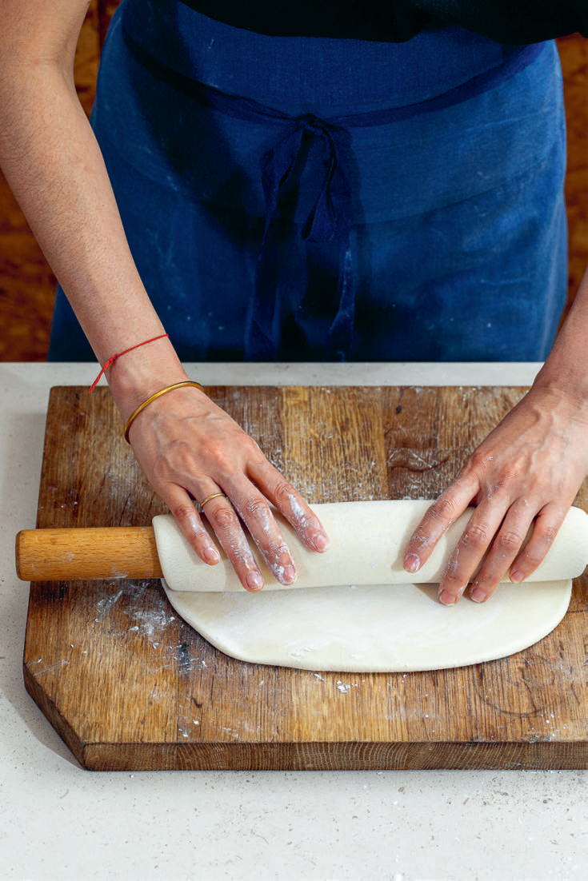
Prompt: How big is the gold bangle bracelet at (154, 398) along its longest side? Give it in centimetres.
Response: About 6.3 cm, I think.

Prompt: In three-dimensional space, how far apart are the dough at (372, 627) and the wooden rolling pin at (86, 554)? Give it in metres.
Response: I'd say 0.220 m.

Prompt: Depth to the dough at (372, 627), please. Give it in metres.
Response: It's roughly 0.961 m from the lens.

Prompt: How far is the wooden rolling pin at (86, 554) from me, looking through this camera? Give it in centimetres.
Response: Roughly 94.2 cm.

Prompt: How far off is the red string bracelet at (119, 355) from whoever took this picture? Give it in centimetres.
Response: Maybe 100.2 cm.

